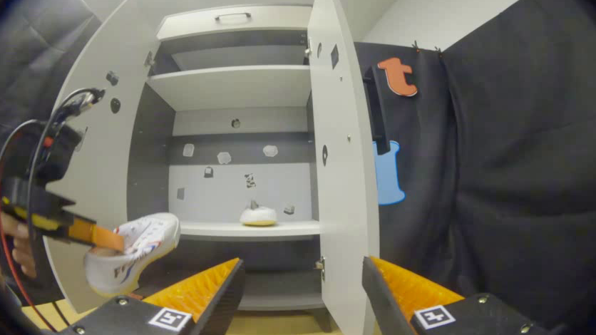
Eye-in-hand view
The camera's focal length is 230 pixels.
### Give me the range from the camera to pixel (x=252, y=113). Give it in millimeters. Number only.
802

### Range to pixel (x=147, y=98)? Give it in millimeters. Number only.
549

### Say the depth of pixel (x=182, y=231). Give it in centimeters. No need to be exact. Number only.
44

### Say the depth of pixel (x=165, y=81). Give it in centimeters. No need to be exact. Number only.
55

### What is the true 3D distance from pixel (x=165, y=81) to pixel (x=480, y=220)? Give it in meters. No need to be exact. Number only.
1.41

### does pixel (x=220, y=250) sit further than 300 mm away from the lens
yes

